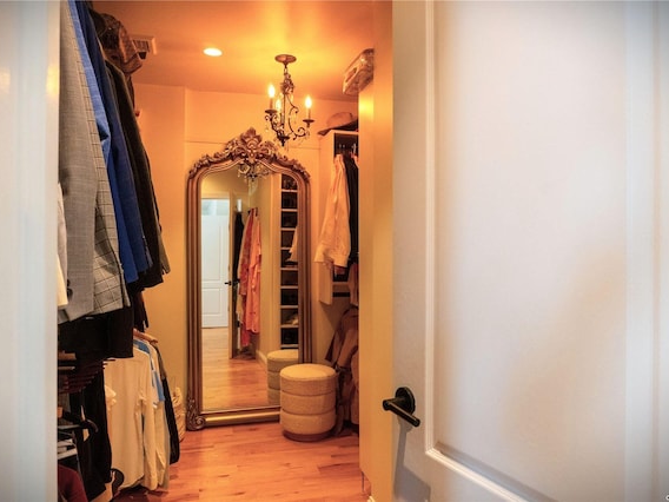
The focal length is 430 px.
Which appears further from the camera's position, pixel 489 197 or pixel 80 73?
pixel 80 73

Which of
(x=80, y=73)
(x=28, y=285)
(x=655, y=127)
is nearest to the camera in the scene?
(x=655, y=127)

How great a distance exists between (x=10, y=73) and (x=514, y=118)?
2.51 ft

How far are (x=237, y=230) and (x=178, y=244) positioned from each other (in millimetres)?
456

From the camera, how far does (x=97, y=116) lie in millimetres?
962

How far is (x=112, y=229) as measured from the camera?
955mm

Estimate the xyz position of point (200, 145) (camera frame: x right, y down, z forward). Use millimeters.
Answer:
(-1045, -824, 3349)

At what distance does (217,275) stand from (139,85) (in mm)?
1520

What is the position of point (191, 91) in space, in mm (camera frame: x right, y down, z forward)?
(-1107, -1234, 3313)

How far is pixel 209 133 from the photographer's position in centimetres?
337

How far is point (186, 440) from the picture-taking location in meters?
3.05

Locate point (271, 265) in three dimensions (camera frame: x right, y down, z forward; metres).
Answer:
(-0.52, 0.12, 3.52)

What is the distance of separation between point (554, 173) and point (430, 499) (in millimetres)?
649

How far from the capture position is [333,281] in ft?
11.0

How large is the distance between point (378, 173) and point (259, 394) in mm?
2319

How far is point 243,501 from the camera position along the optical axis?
2.22 meters

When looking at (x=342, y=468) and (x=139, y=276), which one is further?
(x=342, y=468)

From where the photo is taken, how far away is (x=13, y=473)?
24.1 inches

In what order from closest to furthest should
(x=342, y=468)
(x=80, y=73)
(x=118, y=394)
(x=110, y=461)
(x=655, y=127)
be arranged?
(x=655, y=127), (x=80, y=73), (x=110, y=461), (x=118, y=394), (x=342, y=468)

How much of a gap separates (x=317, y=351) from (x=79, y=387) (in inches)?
96.8

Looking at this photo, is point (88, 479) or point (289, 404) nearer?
point (88, 479)

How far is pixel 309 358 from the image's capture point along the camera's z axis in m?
3.52

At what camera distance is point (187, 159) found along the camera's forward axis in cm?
331
